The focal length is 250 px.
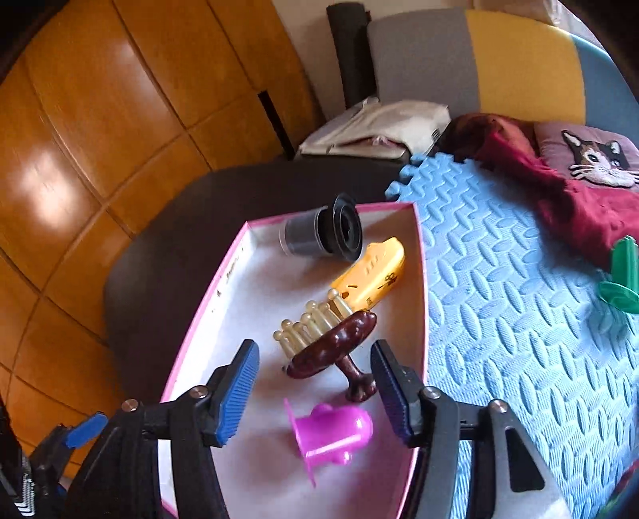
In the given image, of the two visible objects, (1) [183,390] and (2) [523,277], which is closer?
(2) [523,277]

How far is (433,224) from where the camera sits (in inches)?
8.60

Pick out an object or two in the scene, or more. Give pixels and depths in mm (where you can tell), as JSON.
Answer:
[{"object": "blue foam mat", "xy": [499, 300], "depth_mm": 150}, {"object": "magenta cup", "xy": [332, 435], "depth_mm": 108}, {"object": "black-capped clear jar", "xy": [324, 234]}, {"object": "dark red cloth", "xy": [559, 188]}, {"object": "yellow-orange case", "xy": [372, 276], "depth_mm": 172}, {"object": "cat cushion", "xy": [591, 156]}]

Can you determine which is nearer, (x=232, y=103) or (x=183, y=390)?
(x=183, y=390)

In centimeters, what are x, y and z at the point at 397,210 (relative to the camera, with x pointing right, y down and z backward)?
(7.6, -6.2, -20.7)

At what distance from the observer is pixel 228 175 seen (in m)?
0.60

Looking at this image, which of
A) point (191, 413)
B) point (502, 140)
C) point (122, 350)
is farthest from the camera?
point (122, 350)

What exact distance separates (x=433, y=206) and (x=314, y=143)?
42.6cm

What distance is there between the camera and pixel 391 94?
0.66 meters

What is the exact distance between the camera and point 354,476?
0.11 metres

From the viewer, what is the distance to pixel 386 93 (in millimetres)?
664

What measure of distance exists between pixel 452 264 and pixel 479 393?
0.354ft

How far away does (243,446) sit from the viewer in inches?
5.75

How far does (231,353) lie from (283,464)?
10.8 centimetres

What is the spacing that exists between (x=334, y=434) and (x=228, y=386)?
0.07 metres

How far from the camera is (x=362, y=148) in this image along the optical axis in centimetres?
42.5

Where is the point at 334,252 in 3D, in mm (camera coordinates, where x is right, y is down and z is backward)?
(17, -22, -202)

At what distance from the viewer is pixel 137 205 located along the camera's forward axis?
25.38 inches
